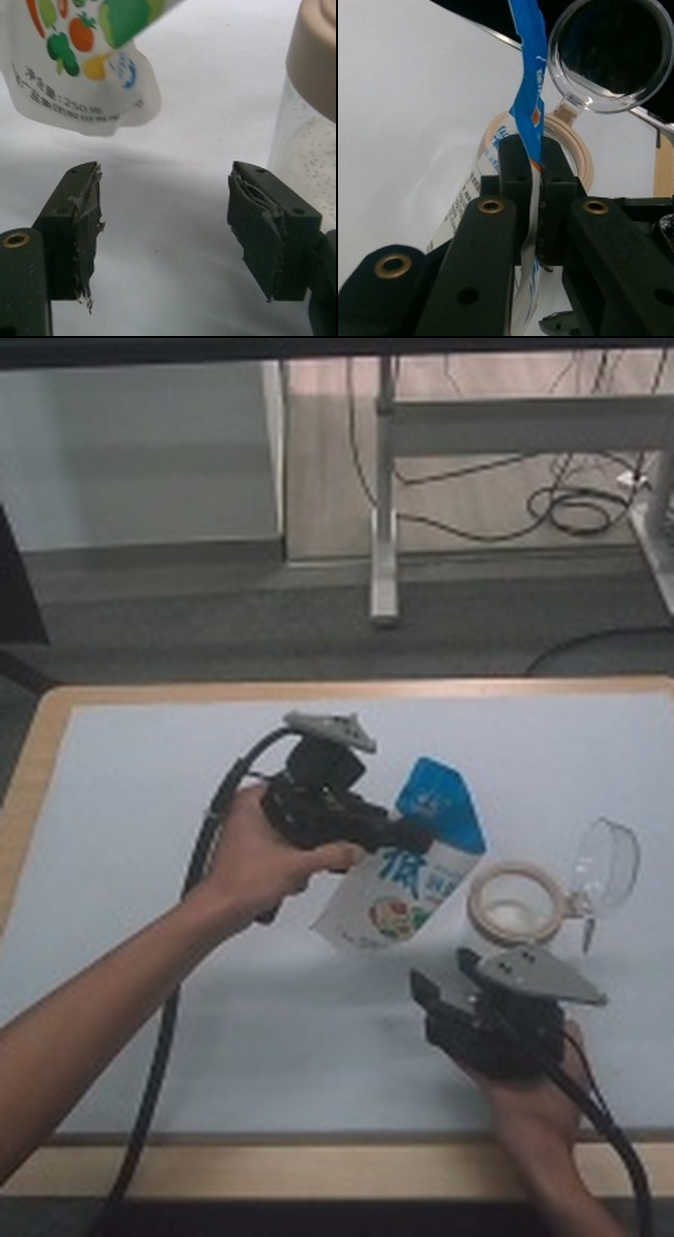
### What's the length of the vector from the spot at [294, 287] to the spot at [154, 128]? Use centimeters. Leave out the unit.
14.3

### Guess how far the spot at [154, 128] is from the lens. Use centimeters. Leave out the unit.
20.1

### Identify whichever of the spot at [152, 237] and the spot at [329, 69] lies farther from the camera.
spot at [152, 237]

### Which one is closer up, the spot at [168, 258] or the spot at [294, 287]?
spot at [294, 287]

### Roughly how much farther back than the spot at [72, 216] is the spot at [144, 52]? Use centimeters. Leave out the unit.
21.5

